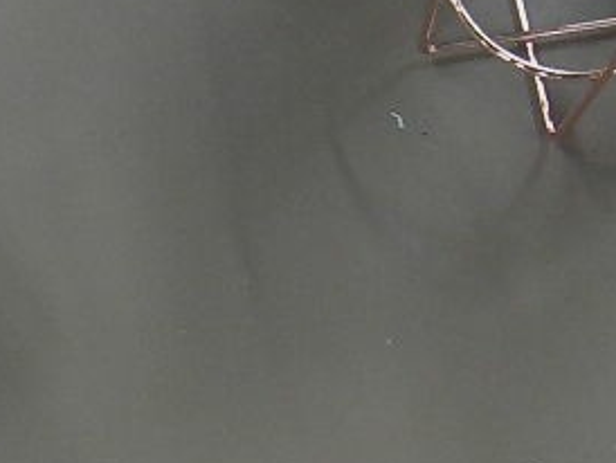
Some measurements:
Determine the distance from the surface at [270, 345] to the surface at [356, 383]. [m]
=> 0.035 m
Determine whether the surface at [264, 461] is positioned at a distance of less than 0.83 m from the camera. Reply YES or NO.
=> YES
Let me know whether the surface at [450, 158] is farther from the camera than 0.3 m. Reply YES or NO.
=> YES
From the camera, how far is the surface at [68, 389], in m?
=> 0.381 m
